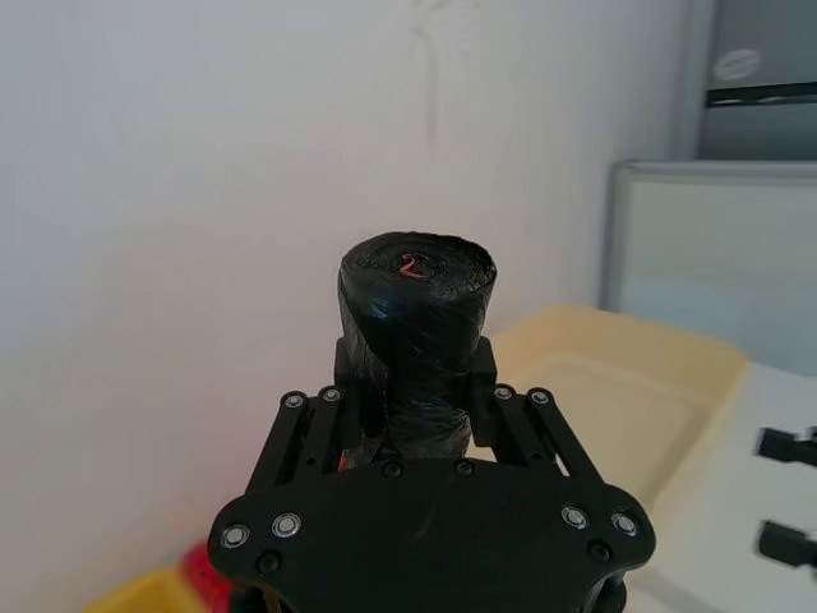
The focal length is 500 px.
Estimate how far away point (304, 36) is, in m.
0.388
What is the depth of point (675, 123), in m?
0.865
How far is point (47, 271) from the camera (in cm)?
30.7
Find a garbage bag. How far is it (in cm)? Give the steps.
Location: (412, 287)
Edges: (349, 350), (476, 344)
Apparent size = sqrt((476 - 349)**2 + (350 - 344)**2) = 127 px
Actual size ~ 4.1 cm
Distance = focal length * actual size / apparent size = 500 * 4.1 / 127 = 16.1 cm
